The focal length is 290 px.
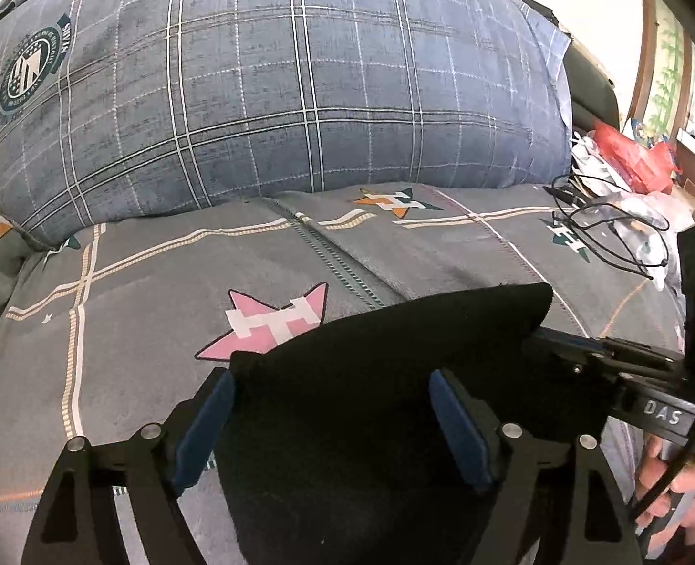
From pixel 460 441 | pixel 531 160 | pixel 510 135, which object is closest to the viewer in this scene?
pixel 460 441

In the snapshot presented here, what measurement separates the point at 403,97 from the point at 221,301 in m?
0.35

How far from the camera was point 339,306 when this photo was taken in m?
0.20

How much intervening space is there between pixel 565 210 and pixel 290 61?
0.51 meters

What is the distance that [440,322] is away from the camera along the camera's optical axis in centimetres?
13.2

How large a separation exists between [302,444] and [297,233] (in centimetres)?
19.5

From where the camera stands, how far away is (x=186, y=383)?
14.8 centimetres

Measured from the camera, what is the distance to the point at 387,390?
11.8 cm

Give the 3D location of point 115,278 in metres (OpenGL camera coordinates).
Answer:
(-0.211, 0.005, -0.207)

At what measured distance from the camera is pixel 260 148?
31.6cm

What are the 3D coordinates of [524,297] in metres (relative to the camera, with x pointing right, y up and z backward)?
(0.105, -0.008, -0.151)

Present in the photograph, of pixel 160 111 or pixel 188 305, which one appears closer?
pixel 188 305

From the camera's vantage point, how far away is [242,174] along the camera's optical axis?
328mm

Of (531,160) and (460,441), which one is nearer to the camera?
(460,441)

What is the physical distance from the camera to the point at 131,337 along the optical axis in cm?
16.5

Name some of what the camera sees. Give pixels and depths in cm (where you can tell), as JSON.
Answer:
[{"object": "black pants", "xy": [385, 409], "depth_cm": 11.6}, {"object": "large blue plaid pillow", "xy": [275, 89], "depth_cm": 28.6}, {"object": "red bag", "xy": [633, 151]}, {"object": "bed", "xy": [107, 313], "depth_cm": 17.6}]

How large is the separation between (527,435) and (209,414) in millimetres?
99

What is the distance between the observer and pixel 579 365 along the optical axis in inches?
4.52
